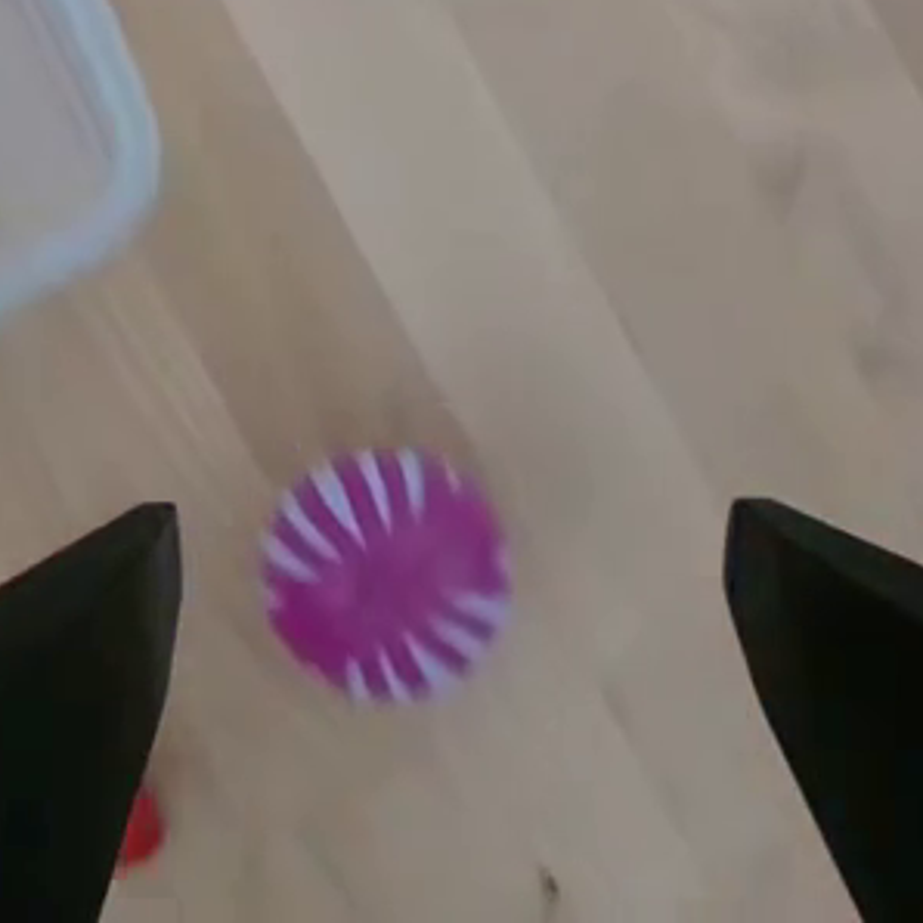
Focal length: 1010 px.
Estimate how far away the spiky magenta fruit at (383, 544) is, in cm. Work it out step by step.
Physical size ≈ 5.4 cm
Endpoints: (375, 449), (397, 702)
Size in pixels = √((397 - 375)² + (702 - 449)²) = 254 px
Depth = focal length × physical size / size in pixels = 1010 × 5.4 / 254 = 21.5 cm
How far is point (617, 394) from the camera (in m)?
0.25
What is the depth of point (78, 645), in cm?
7.7
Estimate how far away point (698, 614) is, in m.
0.25
